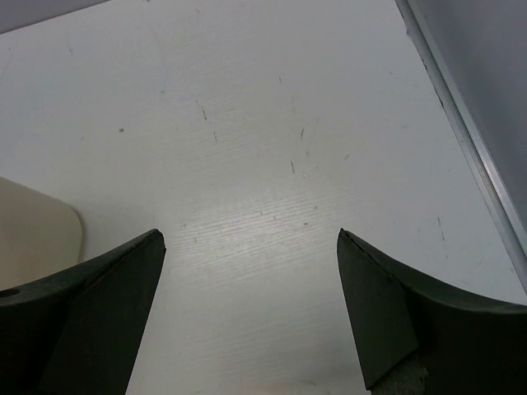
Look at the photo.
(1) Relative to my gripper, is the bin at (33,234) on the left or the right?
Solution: Easy: left.
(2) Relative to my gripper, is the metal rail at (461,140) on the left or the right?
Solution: Easy: right.
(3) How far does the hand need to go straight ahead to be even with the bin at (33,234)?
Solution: 0.087 m along the approach axis.
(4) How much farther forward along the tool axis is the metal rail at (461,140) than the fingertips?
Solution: 0.210 m ahead.
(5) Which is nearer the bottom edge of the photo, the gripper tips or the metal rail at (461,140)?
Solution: The gripper tips are nearer the bottom of the photo than the metal rail at (461,140).
